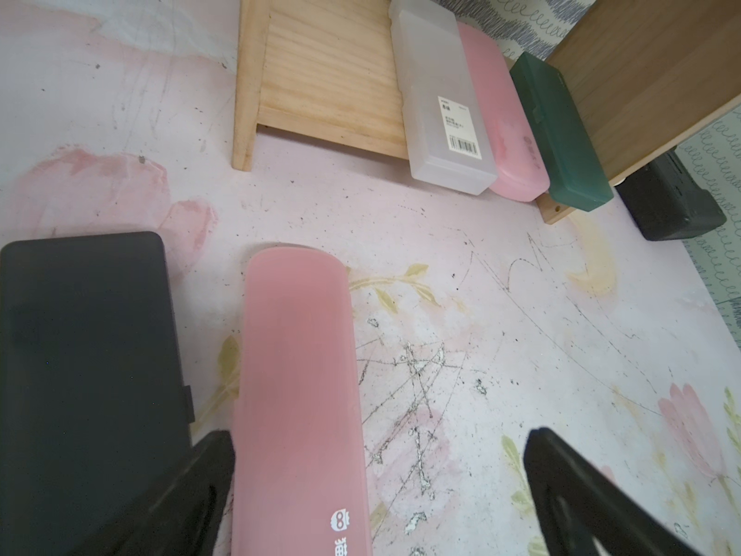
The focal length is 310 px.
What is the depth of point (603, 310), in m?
0.401
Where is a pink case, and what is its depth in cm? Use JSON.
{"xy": [300, 470], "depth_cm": 17.8}
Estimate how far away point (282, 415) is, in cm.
18.5
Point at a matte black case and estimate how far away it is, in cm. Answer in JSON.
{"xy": [93, 408], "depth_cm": 14.7}
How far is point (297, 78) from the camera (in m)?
0.235
